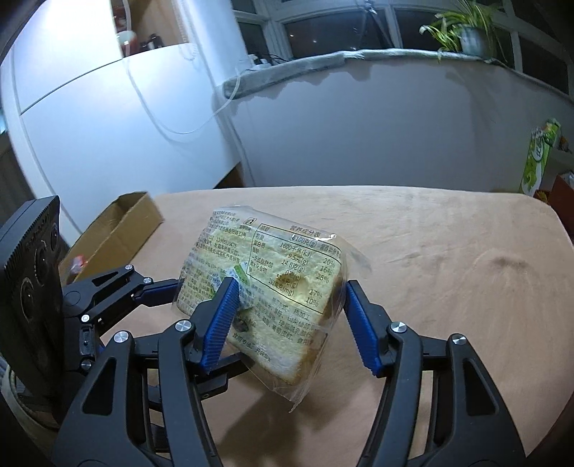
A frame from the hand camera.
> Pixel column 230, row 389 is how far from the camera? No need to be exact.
14cm
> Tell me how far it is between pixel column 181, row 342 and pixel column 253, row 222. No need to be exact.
8cm
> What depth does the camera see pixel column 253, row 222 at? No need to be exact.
13cm
